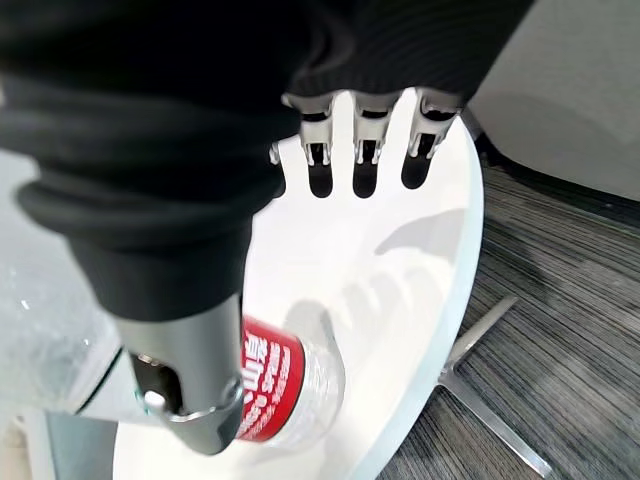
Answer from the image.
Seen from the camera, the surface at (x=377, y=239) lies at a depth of 23 centimetres.
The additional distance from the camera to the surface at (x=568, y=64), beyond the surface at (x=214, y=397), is 27 centimetres.
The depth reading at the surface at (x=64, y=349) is 11 centimetres.
